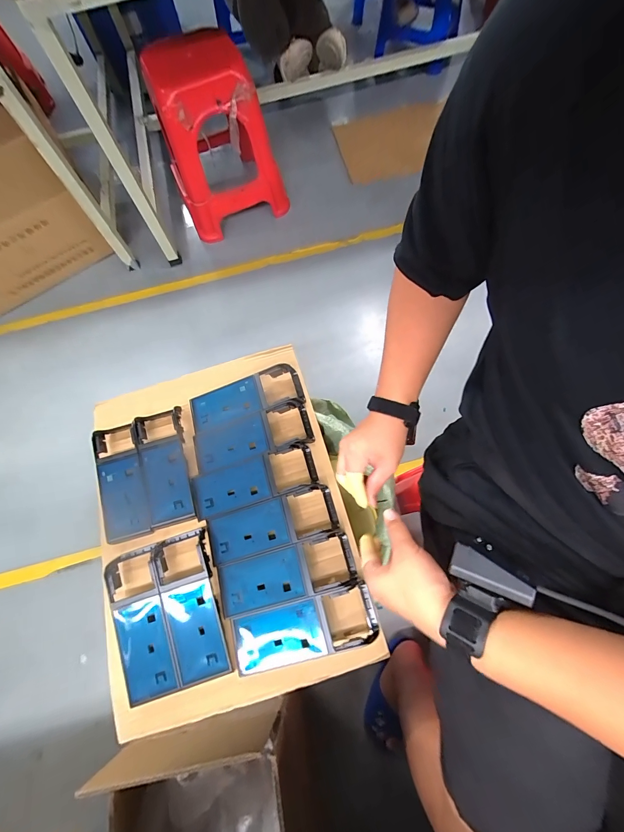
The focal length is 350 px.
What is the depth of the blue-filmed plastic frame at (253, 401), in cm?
64.0
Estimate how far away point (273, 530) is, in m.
0.540
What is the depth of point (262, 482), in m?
0.571
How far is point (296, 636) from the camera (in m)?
0.480
